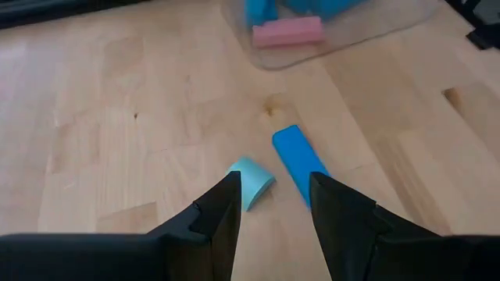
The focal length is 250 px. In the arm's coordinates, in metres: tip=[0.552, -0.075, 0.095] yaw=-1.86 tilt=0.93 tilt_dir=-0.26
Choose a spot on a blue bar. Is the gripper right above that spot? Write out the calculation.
Blue bar: at (301, 163)
Where the gripper would land: (272, 238)
Offset right in the image ≈ 0.025 m
Offset up in the image ≈ 0.052 m
Image right, in the arm's axes = (cos(yaw), sin(yaw)) = (cos(-1.86), sin(-1.86)) = (-0.285, -0.958)
Image up, in the arm's axes = (-sin(yaw), cos(yaw)) = (0.958, -0.285)
Move = offset right · image right + offset up · image up = 0.025 · (-0.285, -0.958) + 0.052 · (0.958, -0.285) = (0.043, -0.039) m
Target = tip + move = (0.552, -0.075) + (0.043, -0.039) = (0.595, -0.114) m
Distance to move = √(0.043² + (-0.039)²) = 0.058 m
Lined up (within 0.02 m)? 0.058 ≥ 0.02, so no
